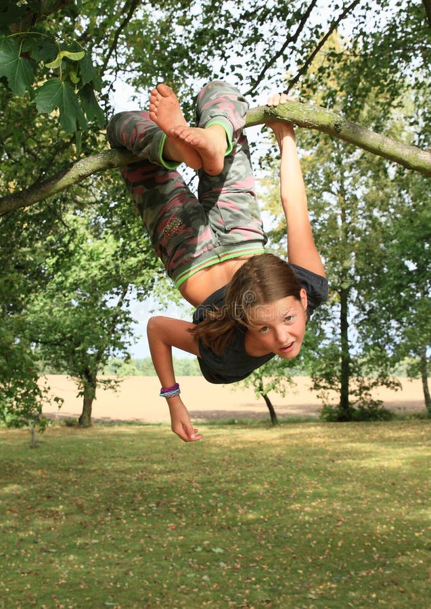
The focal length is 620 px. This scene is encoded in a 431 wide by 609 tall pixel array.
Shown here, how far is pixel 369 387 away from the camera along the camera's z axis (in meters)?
20.3

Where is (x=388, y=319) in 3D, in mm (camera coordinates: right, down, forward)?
(5323, 447, 19109)

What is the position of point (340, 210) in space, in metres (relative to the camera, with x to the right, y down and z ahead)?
(3.87, -2.92, 19.25)

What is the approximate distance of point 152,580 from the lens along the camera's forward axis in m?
6.91

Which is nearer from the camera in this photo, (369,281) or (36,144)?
(36,144)

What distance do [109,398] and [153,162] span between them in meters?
27.2

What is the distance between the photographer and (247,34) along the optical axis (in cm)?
759

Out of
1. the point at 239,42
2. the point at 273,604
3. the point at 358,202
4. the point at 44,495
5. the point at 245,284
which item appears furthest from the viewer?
the point at 358,202

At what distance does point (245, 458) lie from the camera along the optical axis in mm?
14383

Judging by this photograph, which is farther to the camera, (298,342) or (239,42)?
(239,42)

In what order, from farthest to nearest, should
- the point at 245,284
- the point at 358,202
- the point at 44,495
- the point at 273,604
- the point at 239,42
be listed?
the point at 358,202 > the point at 44,495 > the point at 239,42 > the point at 273,604 > the point at 245,284

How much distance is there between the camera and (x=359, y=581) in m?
6.91

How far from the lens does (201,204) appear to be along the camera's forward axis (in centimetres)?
266

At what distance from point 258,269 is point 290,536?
7.12 meters

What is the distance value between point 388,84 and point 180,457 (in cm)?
983

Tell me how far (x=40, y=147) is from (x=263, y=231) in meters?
5.44

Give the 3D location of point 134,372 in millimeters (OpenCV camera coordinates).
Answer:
(-3170, 2655, 24281)

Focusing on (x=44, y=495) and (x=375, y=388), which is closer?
(x=44, y=495)

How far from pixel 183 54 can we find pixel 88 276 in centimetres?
951

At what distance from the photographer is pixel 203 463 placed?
46.2 ft

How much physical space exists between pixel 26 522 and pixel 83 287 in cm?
777

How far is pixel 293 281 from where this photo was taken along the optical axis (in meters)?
2.30

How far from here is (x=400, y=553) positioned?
7.74 m
